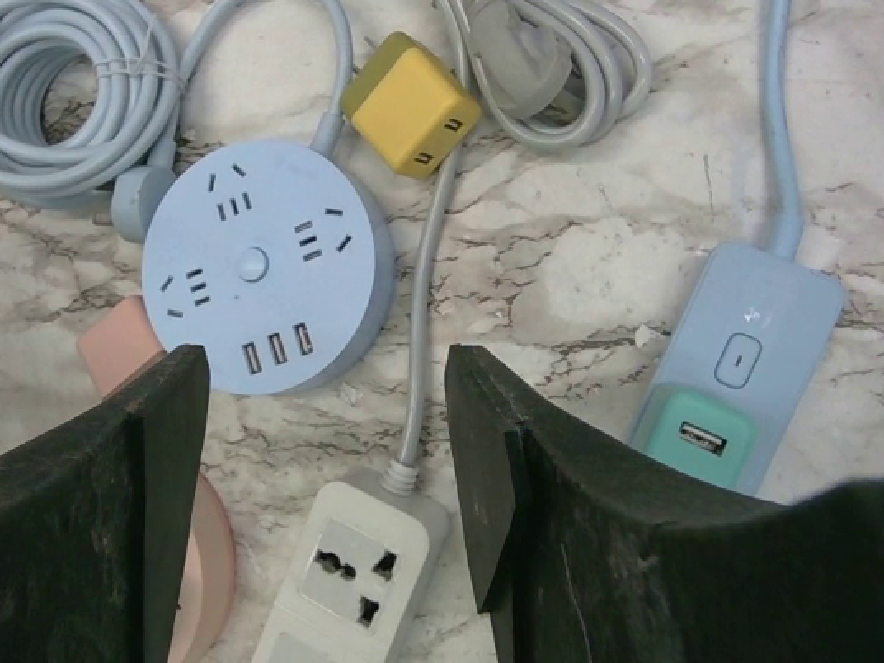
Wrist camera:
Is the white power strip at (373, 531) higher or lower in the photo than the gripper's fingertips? lower
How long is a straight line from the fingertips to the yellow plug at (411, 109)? 15.5 cm
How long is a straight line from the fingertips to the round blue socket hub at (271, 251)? 15.3 cm
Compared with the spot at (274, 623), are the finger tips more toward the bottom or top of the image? top
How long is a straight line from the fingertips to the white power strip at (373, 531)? 14.5 cm
